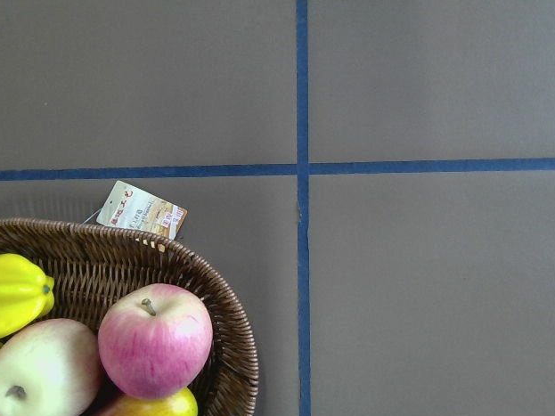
Input: Which sits in front relative to the camera, the spot at (47, 362) or the spot at (403, 265)?
Output: The spot at (47, 362).
Input: What's the distance to the spot at (321, 235) from the camera position?
Output: 36.0 cm.
Input: Report the depth value at the spot at (206, 82).
Output: 36.9 cm.
Input: So how far is the spot at (137, 36) from the spot at (192, 23)?
Output: 5.3 cm.
Input: Give the depth of the spot at (137, 36) relative to the camera.
Output: 37.5 cm.
Input: Say the depth of the spot at (406, 381).
Output: 35.3 cm.
Input: Compute the depth of the spot at (192, 23) in camera coordinates.
Output: 37.1 cm.
